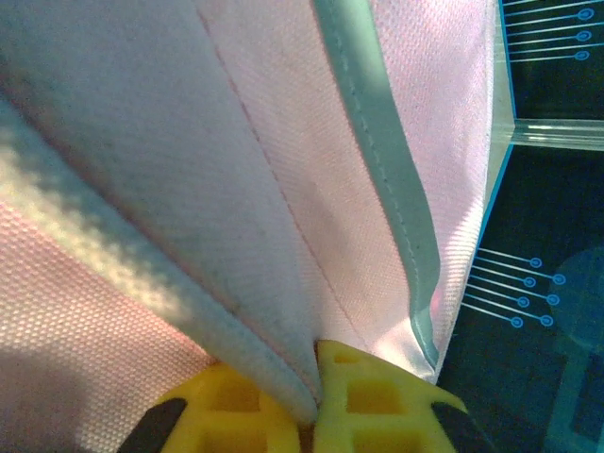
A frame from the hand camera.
<question>Is it the case that the spot at (x=475, y=267) is closer to the camera than the spot at (x=236, y=406)?
[A] Yes
[B] No</question>
<answer>B</answer>
<question>Tell me the distance between the camera and the spot at (x=250, y=425).
[A] 3.1 cm
[B] 10.7 cm
[C] 5.8 cm
[D] 1.7 cm</question>
<answer>C</answer>
<question>Verify: the spot at (x=507, y=273) has smaller depth from the camera than the spot at (x=355, y=302).
[A] No
[B] Yes</question>
<answer>A</answer>
<question>What's the camera depth reading for the spot at (x=537, y=171)?
[A] 33.4 cm
[B] 70.5 cm</question>
<answer>B</answer>
